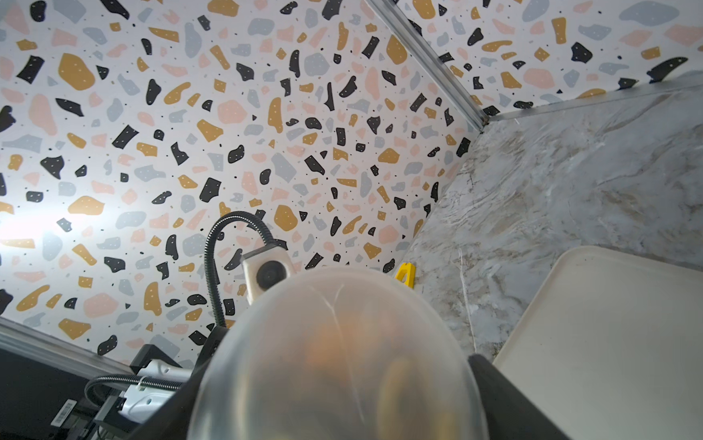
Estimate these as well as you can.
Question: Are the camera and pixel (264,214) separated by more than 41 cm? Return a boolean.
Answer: true

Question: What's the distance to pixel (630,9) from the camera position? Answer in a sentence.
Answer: Its depth is about 40.4 cm.

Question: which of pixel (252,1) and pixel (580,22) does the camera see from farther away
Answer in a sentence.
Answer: Pixel (252,1) is the farther one.

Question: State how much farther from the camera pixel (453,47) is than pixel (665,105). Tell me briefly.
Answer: Estimated 24.3 cm.

